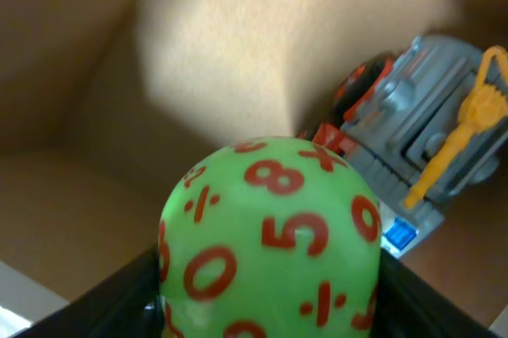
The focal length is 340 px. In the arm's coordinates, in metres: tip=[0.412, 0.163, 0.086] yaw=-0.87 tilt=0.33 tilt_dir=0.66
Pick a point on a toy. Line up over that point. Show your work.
Toy: at (271, 224)
Going straight down, the gripper lands at: (266, 272)
Error right in the picture ≈ 0.001 m
Error up in the picture ≈ 0.021 m
Picture right, in the arm's axes = (cos(yaw), sin(yaw)) = (cos(-0.87), sin(-0.87)) = (0.645, -0.764)
Picture up, in the arm's axes = (-sin(yaw), cos(yaw)) = (0.764, 0.645)
Move = error right × picture right + error up × picture up = 0.001 × (0.645, -0.764) + 0.021 × (0.764, 0.645) = (0.017, 0.013) m
Goal = tip + move = (0.412, 0.163) + (0.017, 0.013) = (0.429, 0.176) m
Length of the move = √(0.017² + 0.013²) = 0.021 m
Lined up already (within 0.02 m)? 0.021 ≥ 0.02, so no
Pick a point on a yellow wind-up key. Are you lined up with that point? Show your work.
Yellow wind-up key: at (485, 108)
Going straight down, the gripper lands at: (266, 272)
Error right in the picture ≈ 0.068 m
Error up in the picture ≈ 0.047 m
Picture right, in the arm's axes = (cos(yaw), sin(yaw)) = (cos(-0.87), sin(-0.87)) = (0.645, -0.764)
Picture up, in the arm's axes = (-sin(yaw), cos(yaw)) = (0.764, 0.645)
Move = error right × picture right + error up × picture up = 0.068 × (0.645, -0.764) + 0.047 × (0.764, 0.645) = (0.080, -0.022) m
Goal = tip + move = (0.412, 0.163) + (0.080, -0.022) = (0.492, 0.141) m
Length of the move = √(0.080² + (-0.022)²) = 0.083 m
Lined up (within 0.02 m)? 0.083 ≥ 0.02, so no
